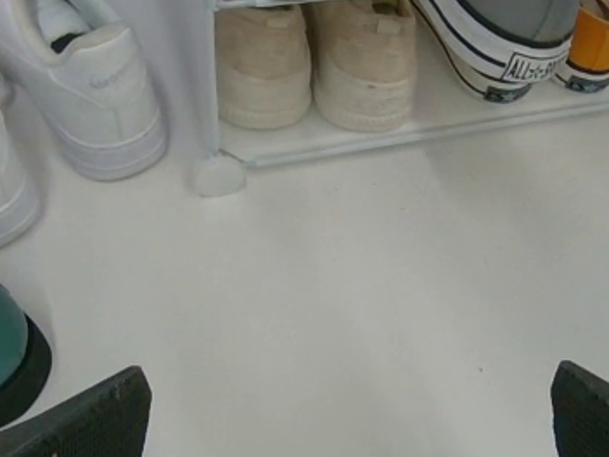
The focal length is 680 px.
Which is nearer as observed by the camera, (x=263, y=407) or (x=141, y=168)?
(x=263, y=407)

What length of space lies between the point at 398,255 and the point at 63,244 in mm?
232

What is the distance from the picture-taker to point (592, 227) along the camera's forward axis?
0.515 m

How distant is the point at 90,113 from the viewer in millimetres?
450

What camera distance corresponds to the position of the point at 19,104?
1.759 ft

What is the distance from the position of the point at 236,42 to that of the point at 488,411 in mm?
299

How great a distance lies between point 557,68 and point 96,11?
1.196ft

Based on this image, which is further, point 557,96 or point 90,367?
point 557,96

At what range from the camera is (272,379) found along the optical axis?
0.426 m

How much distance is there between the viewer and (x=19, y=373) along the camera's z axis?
385 millimetres

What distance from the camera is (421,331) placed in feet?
1.488

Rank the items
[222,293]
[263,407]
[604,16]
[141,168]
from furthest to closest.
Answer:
[604,16] → [141,168] → [222,293] → [263,407]

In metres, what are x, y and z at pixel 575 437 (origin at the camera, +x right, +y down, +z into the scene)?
(0.052, 0.040, 0.125)

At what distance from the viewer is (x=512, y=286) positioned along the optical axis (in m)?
0.479

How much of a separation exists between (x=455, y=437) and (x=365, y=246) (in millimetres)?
150

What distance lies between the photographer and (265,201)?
50.5 cm

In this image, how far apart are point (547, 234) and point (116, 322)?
0.319 meters

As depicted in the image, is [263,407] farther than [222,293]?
No

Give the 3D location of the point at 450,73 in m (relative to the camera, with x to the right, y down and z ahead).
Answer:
(0.123, -0.129, 0.575)

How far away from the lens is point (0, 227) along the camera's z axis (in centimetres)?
44.8

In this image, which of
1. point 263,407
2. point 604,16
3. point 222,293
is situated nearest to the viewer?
point 263,407

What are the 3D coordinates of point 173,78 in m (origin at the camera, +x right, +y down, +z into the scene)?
(-0.104, -0.118, 0.565)
